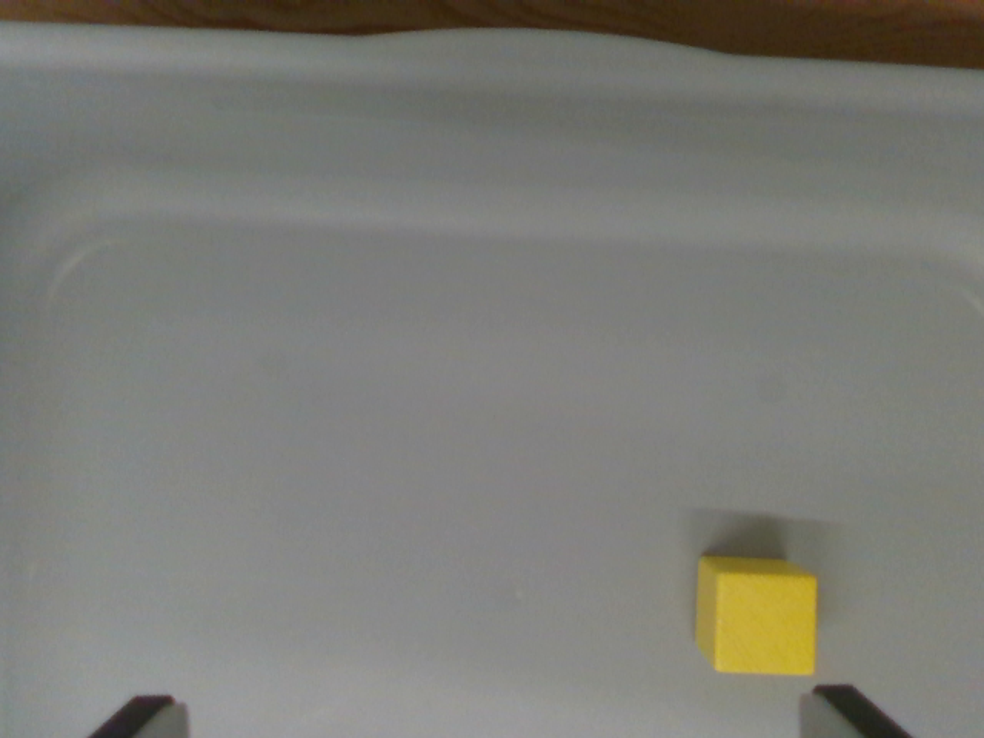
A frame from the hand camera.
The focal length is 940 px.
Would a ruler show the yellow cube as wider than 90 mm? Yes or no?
no
